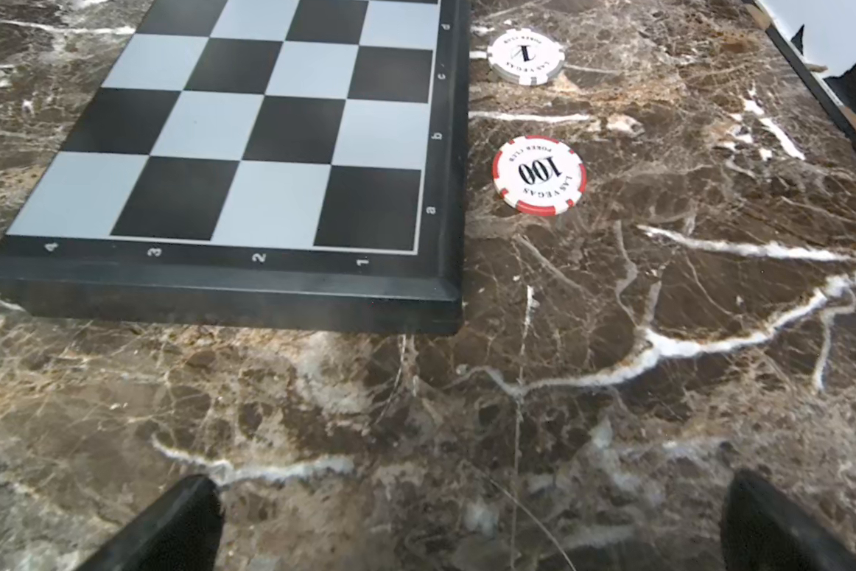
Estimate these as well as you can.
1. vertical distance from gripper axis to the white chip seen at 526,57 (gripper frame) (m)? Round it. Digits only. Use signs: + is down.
-0.04
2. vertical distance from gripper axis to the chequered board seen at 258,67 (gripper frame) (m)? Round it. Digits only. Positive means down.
-0.05
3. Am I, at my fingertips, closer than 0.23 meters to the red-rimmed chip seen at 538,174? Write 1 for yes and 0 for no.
1
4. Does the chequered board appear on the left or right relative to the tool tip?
left
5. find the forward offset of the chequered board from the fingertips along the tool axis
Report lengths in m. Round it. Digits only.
0.14
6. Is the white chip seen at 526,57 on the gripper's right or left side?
right
